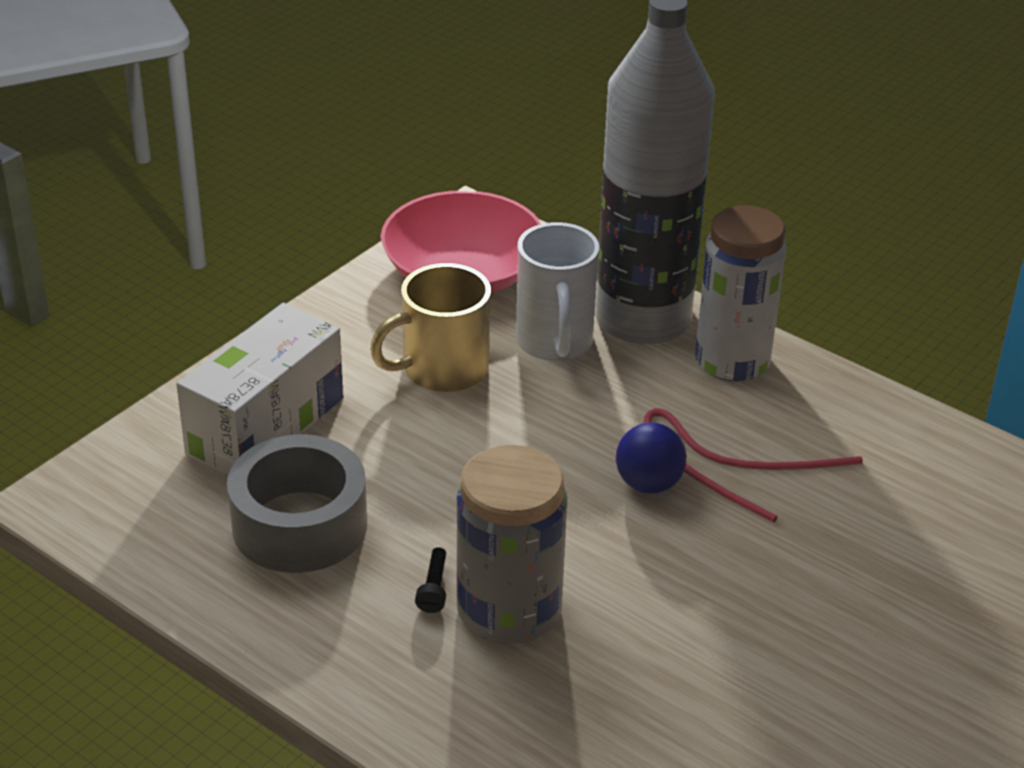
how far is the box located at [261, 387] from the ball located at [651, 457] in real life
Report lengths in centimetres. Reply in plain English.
The Euclidean distance from the ball located at [651, 457] to the box located at [261, 387] measures 31 centimetres.
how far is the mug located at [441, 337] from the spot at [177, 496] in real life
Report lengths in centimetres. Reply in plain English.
The Euclidean distance from the spot at [177, 496] to the mug located at [441, 337] measures 25 centimetres.
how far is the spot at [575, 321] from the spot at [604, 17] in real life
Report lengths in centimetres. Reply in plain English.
The Euclidean distance from the spot at [604, 17] to the spot at [575, 321] measures 259 centimetres.
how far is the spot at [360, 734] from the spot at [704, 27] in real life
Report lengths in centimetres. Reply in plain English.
The Euclidean distance from the spot at [704, 27] to the spot at [360, 734] measures 299 centimetres.
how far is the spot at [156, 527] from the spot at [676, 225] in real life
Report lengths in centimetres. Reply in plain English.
The Euclidean distance from the spot at [676, 225] to the spot at [156, 527] measures 50 centimetres.
